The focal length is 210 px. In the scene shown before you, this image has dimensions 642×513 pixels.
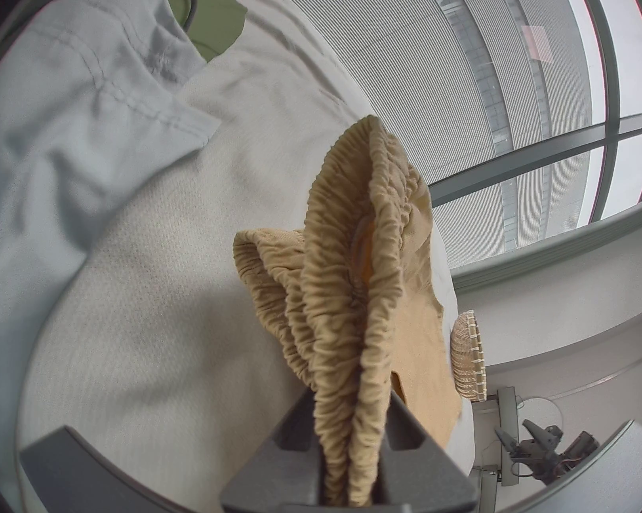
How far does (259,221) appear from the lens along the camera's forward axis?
11.8cm

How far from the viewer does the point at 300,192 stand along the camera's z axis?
15.8cm

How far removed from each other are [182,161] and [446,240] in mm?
1735

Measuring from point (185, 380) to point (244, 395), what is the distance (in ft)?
0.093

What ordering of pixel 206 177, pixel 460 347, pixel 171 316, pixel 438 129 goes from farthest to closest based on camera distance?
1. pixel 438 129
2. pixel 460 347
3. pixel 206 177
4. pixel 171 316

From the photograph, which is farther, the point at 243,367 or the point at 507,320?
the point at 507,320

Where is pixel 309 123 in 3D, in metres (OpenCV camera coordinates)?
(-0.016, -0.151, 0.210)

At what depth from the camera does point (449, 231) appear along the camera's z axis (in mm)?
1383

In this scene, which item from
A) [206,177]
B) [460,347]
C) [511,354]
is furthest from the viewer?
[511,354]

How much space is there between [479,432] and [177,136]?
2898 mm

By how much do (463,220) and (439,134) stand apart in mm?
660

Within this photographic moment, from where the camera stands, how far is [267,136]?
0.145m

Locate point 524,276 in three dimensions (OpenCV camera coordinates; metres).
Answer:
(1.894, 0.164, 1.355)

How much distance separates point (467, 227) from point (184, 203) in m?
1.715

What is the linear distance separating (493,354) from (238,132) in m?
2.161

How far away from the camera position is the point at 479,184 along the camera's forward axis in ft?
3.345

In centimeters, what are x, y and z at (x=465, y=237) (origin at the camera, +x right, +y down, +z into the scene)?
(114.1, -16.5, 139.4)

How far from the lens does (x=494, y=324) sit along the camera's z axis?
1.394m

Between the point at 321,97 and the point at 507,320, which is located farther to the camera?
the point at 507,320

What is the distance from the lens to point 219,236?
3.80 inches

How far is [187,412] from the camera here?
60 mm

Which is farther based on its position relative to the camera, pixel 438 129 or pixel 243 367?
pixel 438 129

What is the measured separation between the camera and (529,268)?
1.289 metres
